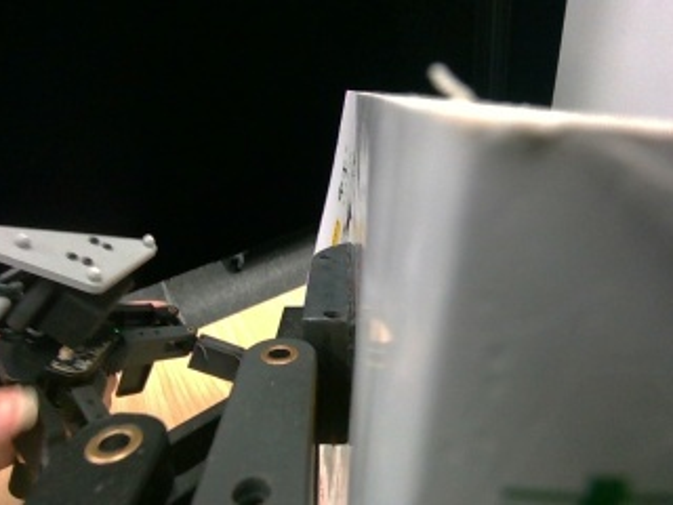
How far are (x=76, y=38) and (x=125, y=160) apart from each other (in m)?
0.292

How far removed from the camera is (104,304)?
0.234m

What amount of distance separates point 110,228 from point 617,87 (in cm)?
152.7

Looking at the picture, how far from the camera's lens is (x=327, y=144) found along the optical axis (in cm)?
146.9

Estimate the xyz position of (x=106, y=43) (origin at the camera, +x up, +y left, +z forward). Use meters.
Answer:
(0.470, 0.516, 1.036)

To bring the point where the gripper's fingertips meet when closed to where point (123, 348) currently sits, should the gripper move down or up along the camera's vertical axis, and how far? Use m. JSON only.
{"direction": "down", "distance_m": 0.048}

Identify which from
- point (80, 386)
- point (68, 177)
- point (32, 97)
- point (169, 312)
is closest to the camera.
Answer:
point (80, 386)

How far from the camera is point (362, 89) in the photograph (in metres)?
1.430

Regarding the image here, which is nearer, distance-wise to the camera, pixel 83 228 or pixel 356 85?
pixel 83 228

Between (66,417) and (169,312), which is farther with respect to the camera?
(169,312)

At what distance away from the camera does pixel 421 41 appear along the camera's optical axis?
4.711 ft

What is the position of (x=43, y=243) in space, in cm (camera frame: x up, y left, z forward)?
(0.5, 13.9, 22.1)

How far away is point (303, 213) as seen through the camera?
5.139ft

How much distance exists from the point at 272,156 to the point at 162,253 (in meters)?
0.435

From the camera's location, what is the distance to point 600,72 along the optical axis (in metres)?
1.377

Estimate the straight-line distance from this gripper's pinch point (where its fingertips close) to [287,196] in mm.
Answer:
1408

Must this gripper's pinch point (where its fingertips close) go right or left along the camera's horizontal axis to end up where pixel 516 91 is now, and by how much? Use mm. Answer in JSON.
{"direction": "right", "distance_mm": 537}

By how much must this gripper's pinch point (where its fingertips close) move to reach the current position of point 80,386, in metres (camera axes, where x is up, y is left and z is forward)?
(-0.061, 0.142, 0.122)

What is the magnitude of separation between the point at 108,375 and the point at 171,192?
43.54 inches

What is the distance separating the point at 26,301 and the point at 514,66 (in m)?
1.439

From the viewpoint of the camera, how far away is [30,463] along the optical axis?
0.239 meters

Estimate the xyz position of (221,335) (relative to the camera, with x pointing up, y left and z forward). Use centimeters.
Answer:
(-7.7, 10.6, 42.8)

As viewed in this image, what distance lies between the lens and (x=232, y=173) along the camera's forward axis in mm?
1355

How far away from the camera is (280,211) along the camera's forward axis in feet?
4.964

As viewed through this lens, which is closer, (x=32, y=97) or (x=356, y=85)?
(x=32, y=97)

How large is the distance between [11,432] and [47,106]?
1.045 meters

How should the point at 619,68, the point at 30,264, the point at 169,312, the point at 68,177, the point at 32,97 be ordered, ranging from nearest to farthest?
the point at 30,264
the point at 169,312
the point at 32,97
the point at 68,177
the point at 619,68
